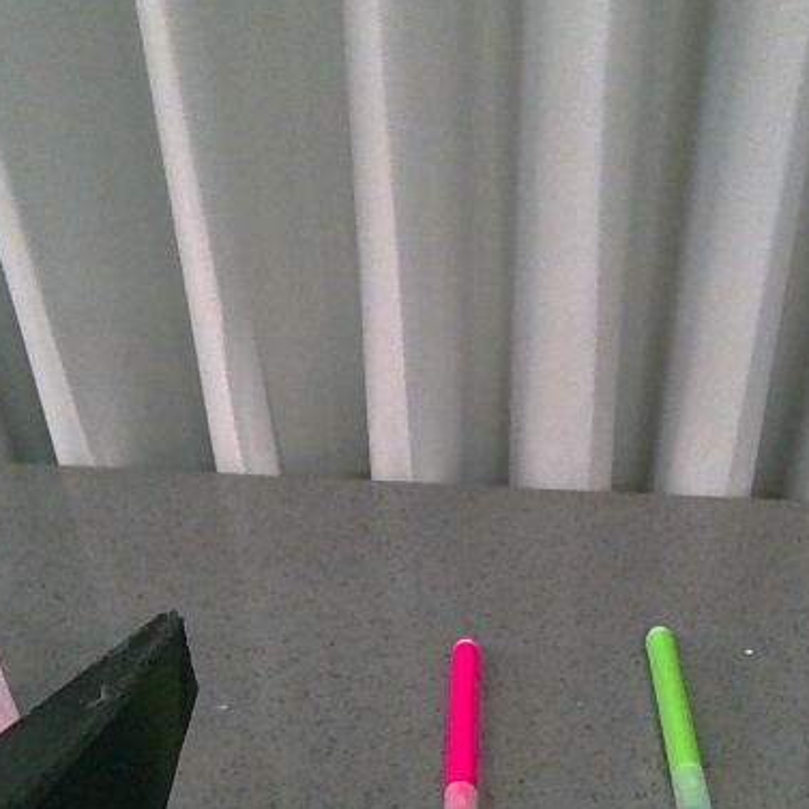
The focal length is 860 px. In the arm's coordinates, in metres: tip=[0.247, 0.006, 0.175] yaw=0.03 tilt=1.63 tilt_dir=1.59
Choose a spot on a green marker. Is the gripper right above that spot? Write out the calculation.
Green marker: at (679, 730)
Where the gripper would land: below the picture
Offset right in the picture ≈ 0.096 m
Offset up in the picture ≈ 0.238 m
Picture right, in the arm's axes = (cos(yaw), sin(yaw)) = (cos(0.03), sin(0.03)) = (1.000, 0.030)
Picture up, in the arm's axes = (-sin(yaw), cos(yaw)) = (-0.030, 1.000)
Move = offset right · picture right + offset up · picture up = 0.096 · (1.000, 0.030) + 0.238 · (-0.030, 1.000) = (0.089, 0.241) m
New position = tip + move = (0.247, 0.006) + (0.089, 0.241) = (0.336, 0.247) m
Distance to move = √(0.089² + 0.241²) = 0.257 m
Lined up (within 0.02 m)? 0.257 ≥ 0.02, so no
